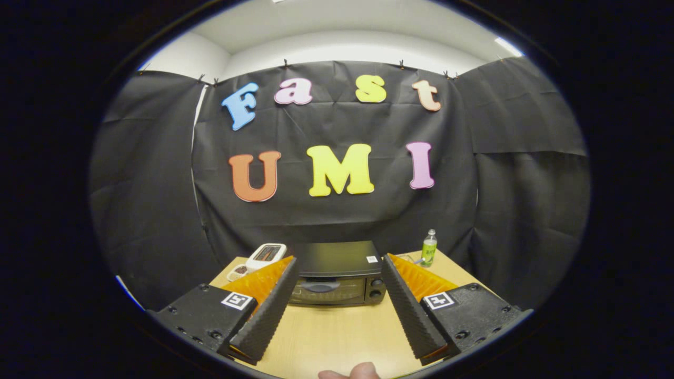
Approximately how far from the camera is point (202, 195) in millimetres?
776

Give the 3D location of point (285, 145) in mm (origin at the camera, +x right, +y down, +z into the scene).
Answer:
(-301, -286, 835)

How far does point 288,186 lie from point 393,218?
0.599 metres

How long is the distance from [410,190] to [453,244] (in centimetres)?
59.0

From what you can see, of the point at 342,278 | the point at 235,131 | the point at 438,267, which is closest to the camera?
the point at 342,278

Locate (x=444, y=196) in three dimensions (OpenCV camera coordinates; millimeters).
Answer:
(632, 29, 912)

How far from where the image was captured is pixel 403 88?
84.4 centimetres

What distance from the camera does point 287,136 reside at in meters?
0.832

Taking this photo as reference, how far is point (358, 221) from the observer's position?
0.893 metres

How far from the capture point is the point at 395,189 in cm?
89.0

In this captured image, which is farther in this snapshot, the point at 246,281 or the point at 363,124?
the point at 363,124

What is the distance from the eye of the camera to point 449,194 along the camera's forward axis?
91.3 centimetres

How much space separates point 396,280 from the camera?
99mm

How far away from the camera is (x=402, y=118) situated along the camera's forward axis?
860 millimetres

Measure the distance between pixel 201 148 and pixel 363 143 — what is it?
1.004 metres

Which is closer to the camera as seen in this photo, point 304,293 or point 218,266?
point 304,293

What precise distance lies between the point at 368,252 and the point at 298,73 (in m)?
1.185

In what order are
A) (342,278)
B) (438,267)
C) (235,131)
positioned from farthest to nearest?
(235,131), (438,267), (342,278)

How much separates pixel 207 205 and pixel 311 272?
85.0 centimetres

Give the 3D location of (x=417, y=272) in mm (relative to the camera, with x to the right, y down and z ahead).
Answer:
(55, 67, 100)

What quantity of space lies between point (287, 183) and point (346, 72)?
86.9 cm

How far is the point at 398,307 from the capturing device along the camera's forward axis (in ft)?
0.274

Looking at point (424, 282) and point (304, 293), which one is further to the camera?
point (304, 293)
